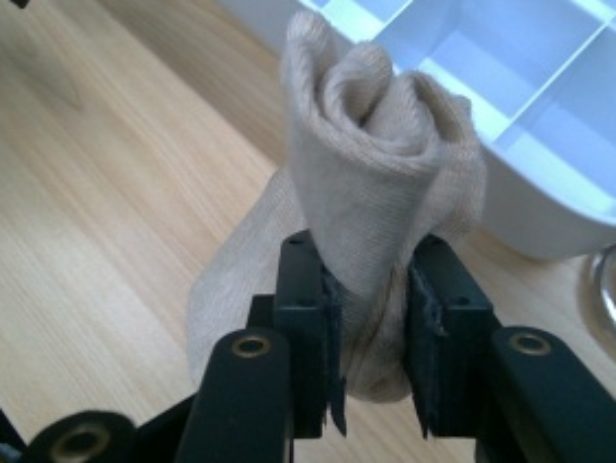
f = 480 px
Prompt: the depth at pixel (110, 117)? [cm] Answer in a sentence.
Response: The z-distance from the camera to pixel (110, 117) is 26.0 centimetres.

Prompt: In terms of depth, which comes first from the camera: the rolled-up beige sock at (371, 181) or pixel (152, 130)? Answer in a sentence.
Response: Measured from the camera, the closer of the rolled-up beige sock at (371, 181) and pixel (152, 130) is the rolled-up beige sock at (371, 181).

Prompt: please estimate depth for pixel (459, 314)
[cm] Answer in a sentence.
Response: In this image, the depth of pixel (459, 314) is roughly 7.1 centimetres.

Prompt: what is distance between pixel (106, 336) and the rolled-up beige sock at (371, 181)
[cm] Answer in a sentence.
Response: Going straight from pixel (106, 336) to the rolled-up beige sock at (371, 181) covers 19.7 centimetres.

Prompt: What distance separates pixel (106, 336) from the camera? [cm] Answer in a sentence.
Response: From the lens, pixel (106, 336) is about 23.0 centimetres away.

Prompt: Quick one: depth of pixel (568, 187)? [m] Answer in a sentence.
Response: The depth of pixel (568, 187) is 0.216 metres.

